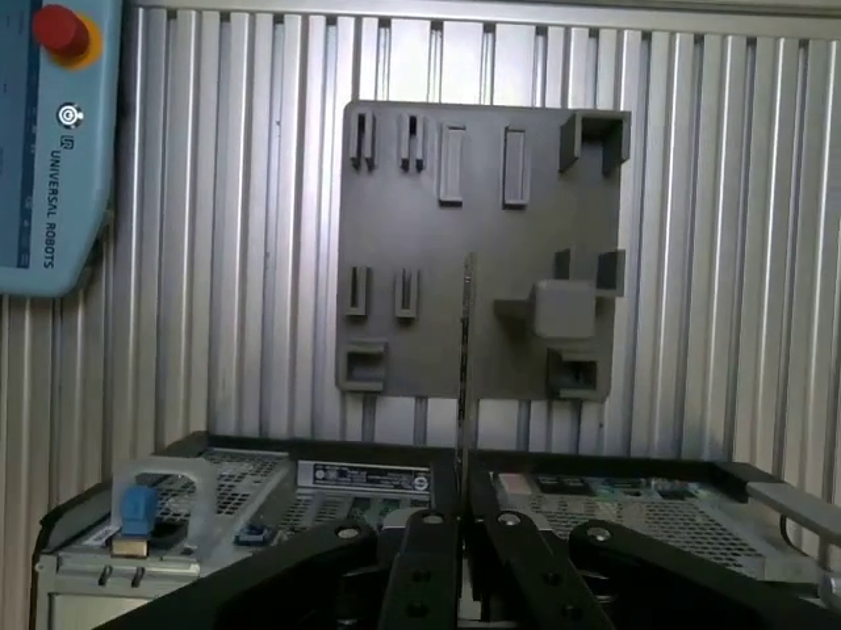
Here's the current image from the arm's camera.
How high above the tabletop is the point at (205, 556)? It's 6.3 inches up.
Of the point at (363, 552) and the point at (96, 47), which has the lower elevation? The point at (96, 47) is lower.
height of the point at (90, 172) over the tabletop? It's 1.5 inches up.
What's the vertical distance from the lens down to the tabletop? It's 15.4 inches up.
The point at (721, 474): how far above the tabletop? It's 1.2 inches up.
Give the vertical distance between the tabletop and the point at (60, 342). Its height is 0.0 inches.
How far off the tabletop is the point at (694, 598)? Its height is 12.1 inches.
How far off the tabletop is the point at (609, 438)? It's 0.0 inches up.
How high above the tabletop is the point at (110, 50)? It's 1.5 inches up.
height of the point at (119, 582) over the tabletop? Its height is 6.6 inches.
